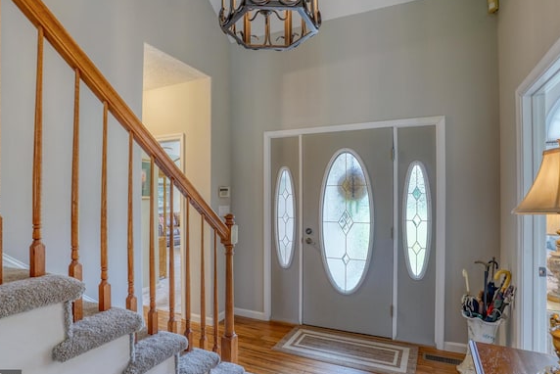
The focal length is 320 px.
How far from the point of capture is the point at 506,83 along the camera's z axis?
8.12 ft

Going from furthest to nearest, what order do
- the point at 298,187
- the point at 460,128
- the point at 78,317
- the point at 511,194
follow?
the point at 298,187 → the point at 460,128 → the point at 511,194 → the point at 78,317

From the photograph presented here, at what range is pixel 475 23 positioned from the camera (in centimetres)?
275

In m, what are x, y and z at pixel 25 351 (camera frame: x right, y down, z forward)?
(-0.74, 0.48, 0.91)

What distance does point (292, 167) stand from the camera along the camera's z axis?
3388mm

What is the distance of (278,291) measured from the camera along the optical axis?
346 centimetres

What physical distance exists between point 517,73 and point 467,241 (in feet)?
4.47

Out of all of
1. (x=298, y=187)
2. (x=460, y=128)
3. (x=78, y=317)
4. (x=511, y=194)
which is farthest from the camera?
(x=298, y=187)

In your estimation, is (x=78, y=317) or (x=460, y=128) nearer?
(x=78, y=317)

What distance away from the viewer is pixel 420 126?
9.61 ft

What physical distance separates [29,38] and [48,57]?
0.44 ft

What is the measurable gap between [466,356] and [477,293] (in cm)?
54

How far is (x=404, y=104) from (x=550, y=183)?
81.3 inches

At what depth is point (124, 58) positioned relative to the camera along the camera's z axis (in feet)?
7.72

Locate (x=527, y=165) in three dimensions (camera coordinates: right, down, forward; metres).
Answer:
(1.61, -0.14, 2.15)

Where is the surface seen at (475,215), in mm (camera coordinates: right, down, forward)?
(1649, 243, 2773)

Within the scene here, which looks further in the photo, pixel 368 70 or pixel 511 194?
pixel 368 70

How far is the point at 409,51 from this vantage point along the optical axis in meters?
2.95

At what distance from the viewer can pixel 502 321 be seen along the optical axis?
8.11ft

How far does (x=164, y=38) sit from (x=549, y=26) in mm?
2642

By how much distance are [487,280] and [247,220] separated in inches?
88.6

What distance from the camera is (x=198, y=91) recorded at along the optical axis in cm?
338
